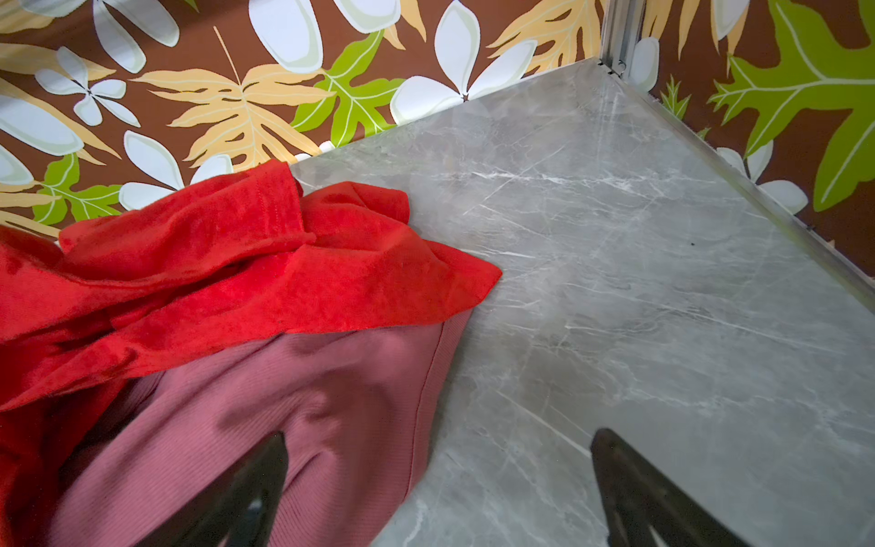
claw alignment to the red cloth at x=229, y=257: Left by 0.10 metres; up by 0.03 metres
the red cloth at x=229, y=257 forward separation from fingertips along the gripper's pointing direction: 0.07 metres
the pink garment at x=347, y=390 lateral displacement from the gripper axis: Left by 0.05 metres
distance camera to the pink garment: 0.16 metres
